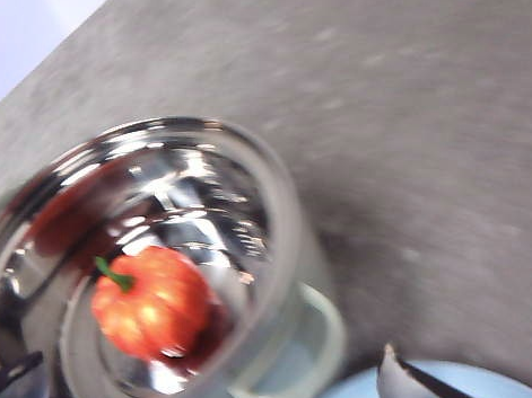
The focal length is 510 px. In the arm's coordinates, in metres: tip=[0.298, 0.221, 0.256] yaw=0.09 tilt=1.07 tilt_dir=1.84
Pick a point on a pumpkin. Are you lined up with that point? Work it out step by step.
Pumpkin: at (150, 300)
Going straight down, the gripper lands: below the image
Error right in the image ≈ -0.086 m
Error up in the image ≈ 0.126 m
Image right, in the arm's axes = (cos(yaw), sin(yaw)) = (cos(0.09), sin(0.09)) = (0.996, 0.090)
Image up, in the arm's axes = (-sin(yaw), cos(yaw)) = (-0.090, 0.996)
Move = error right × image right + error up × image up = -0.086 × (0.996, 0.090) + 0.126 × (-0.090, 0.996) = (-0.097, 0.118) m
Target = tip + move = (0.298, 0.221) + (-0.097, 0.118) = (0.201, 0.339) m
Length of the move = √((-0.097)² + 0.118²) = 0.153 m
Lined up (within 0.02 m)? 0.153 ≥ 0.02, so no
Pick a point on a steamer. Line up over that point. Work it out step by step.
Steamer: at (295, 371)
Going straight down, the gripper lands: below the image
Error right in the image ≈ 0.002 m
Error up in the image ≈ 0.066 m
Image right, in the arm's axes = (cos(yaw), sin(yaw)) = (cos(0.09), sin(0.09)) = (0.996, 0.090)
Image up, in the arm's axes = (-sin(yaw), cos(yaw)) = (-0.090, 0.996)
Move = error right × image right + error up × image up = 0.002 × (0.996, 0.090) + 0.066 × (-0.090, 0.996) = (-0.004, 0.066) m
Target = tip + move = (0.298, 0.221) + (-0.004, 0.066) = (0.294, 0.287) m
Length of the move = √((-0.004)² + 0.066²) = 0.066 m
Lined up before the move (within 0.02 m)? 0.066 ≥ 0.02, so no
